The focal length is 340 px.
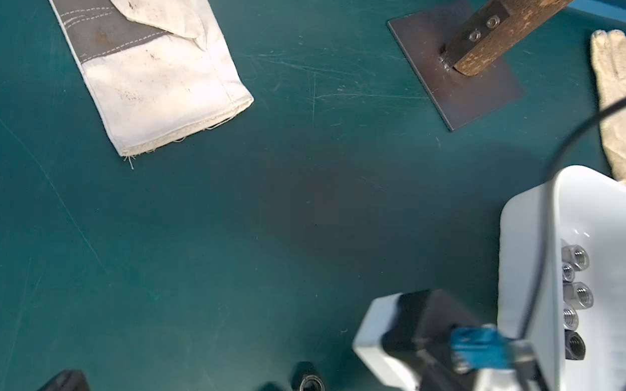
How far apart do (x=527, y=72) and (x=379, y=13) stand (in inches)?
8.28

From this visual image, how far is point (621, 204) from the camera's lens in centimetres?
40.1

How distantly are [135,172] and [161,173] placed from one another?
1.9 centimetres

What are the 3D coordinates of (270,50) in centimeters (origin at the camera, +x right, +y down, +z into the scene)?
(-4.3, -13.2, 31.9)

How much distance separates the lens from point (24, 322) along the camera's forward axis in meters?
0.193

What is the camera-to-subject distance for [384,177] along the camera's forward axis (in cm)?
33.9

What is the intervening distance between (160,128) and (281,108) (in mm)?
112

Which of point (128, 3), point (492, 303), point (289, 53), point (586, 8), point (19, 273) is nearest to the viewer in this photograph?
point (19, 273)

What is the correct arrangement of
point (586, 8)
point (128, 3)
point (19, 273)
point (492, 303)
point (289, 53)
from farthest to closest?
point (586, 8) > point (492, 303) > point (289, 53) > point (128, 3) > point (19, 273)

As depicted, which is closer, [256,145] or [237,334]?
[237,334]

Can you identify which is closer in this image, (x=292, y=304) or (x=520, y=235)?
(x=292, y=304)

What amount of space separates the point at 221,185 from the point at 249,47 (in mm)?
133

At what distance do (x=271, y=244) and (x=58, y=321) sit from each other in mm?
158

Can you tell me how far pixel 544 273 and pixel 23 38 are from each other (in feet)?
1.554

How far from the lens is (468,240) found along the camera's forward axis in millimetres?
364

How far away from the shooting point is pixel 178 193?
253mm

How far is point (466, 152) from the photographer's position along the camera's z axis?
392 millimetres

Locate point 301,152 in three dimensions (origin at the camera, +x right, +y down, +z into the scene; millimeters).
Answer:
(-13, -36, 307)

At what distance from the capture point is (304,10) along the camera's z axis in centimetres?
34.9

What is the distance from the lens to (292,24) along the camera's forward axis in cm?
33.8

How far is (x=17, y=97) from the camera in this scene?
216 mm

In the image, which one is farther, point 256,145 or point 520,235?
point 520,235

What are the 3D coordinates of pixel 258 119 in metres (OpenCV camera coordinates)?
(-0.051, -0.064, 0.297)
